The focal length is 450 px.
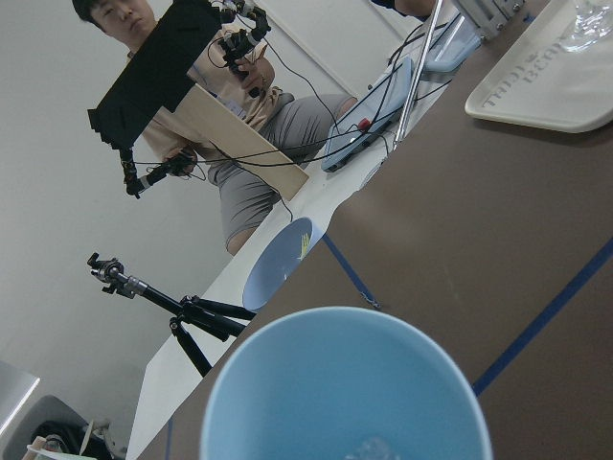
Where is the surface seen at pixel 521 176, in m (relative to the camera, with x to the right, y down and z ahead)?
(0.200, -0.052, 0.416)

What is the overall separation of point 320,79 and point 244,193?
46.83 inches

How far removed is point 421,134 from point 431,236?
8.47 inches

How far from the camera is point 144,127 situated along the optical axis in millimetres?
1139

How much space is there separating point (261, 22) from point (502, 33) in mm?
738

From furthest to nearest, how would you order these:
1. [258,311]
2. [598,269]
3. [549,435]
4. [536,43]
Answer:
[258,311] → [536,43] → [598,269] → [549,435]

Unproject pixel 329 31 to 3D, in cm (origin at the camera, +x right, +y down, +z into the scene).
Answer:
(11.8, -107.6, 237.9)

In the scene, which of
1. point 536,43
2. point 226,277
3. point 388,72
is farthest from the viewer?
point 226,277

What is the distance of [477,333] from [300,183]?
944 mm

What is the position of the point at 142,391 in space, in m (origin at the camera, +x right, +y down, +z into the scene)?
(-0.488, 0.471, 1.319)

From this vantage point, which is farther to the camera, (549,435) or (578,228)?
(578,228)

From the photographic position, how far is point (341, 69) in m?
2.454

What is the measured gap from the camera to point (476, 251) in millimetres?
405

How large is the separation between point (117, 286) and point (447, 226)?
0.560m

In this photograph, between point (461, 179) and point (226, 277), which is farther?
point (226, 277)

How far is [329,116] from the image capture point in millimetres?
1373

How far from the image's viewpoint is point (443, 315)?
0.391 meters

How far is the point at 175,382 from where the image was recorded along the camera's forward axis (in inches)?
44.81

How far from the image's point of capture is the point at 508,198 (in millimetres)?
412

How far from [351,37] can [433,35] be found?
145.8cm

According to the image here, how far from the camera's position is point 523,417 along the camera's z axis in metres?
0.284

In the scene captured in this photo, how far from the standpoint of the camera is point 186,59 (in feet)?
3.620

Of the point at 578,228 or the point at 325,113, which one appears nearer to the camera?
the point at 578,228
